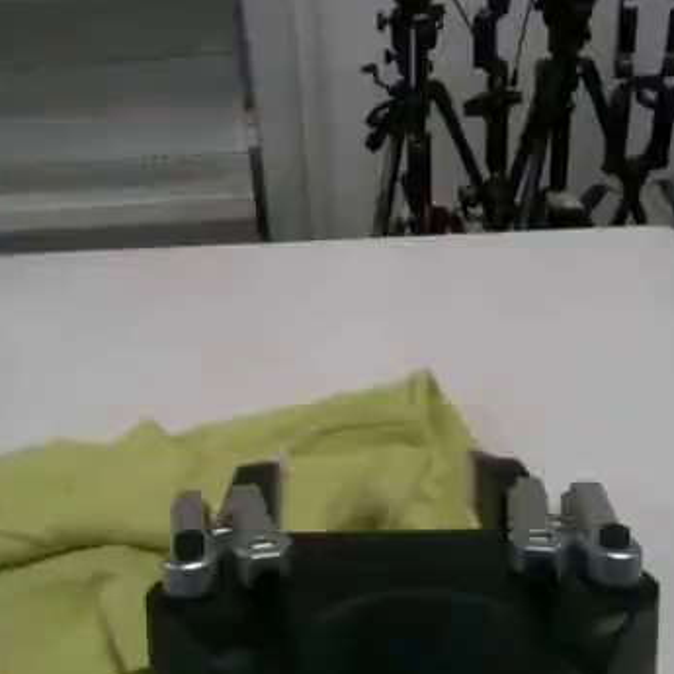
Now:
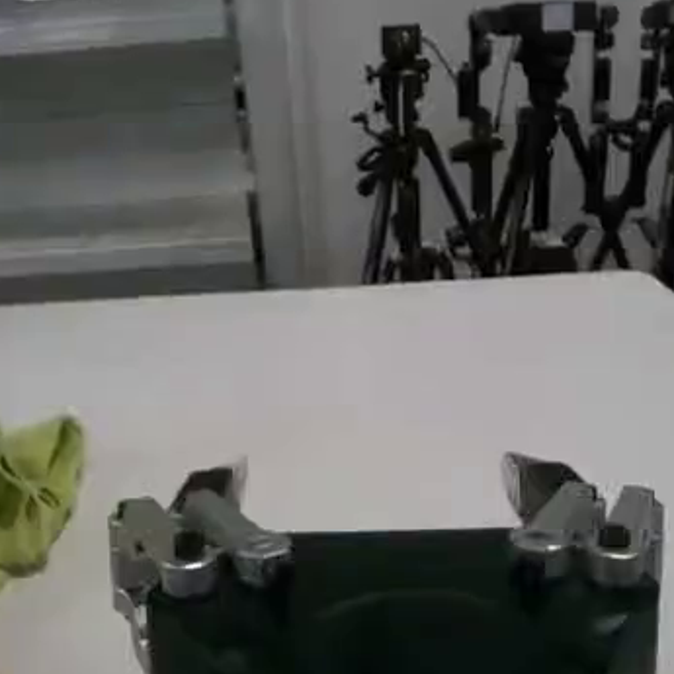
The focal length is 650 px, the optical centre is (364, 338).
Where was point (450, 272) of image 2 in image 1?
[462, 232]
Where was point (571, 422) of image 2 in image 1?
[590, 391]
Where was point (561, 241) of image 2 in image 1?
[579, 203]
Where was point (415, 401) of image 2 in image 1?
[419, 365]
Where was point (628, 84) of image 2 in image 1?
[654, 36]
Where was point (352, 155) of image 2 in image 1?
[362, 112]
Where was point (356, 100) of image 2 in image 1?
[367, 51]
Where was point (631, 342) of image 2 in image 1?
[656, 306]
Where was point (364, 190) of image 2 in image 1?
[372, 144]
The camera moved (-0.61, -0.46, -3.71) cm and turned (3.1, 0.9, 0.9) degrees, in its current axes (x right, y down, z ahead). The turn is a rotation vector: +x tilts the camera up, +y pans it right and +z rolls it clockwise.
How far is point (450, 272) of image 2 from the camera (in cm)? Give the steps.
In image 1: (462, 232)
Lens distortion: small
Without the rotation = (462, 232) rotated by (-3.1, -0.9, -0.9) degrees = (450, 267)
Shift in y = 267 - 272 = -5 px, too small to triangulate
Estimated depth ≈ 122.2 cm
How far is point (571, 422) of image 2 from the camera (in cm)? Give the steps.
In image 1: (590, 391)
Lens distortion: small
Without the rotation = (590, 391) rotated by (-3.1, -0.9, -0.9) degrees = (581, 423)
Shift in x = 581 - 571 = 10 px
Pixels from centre = 581 - 364 = 217 px
Depth = (focal length × move right - pixels from centre × move ahead) / shift = (650 × (-0.61) - 217 × (-3.71)) / 10 = (-396.5 - (-805.07)) / 10 = 408.57 / 10 = 40.9 cm
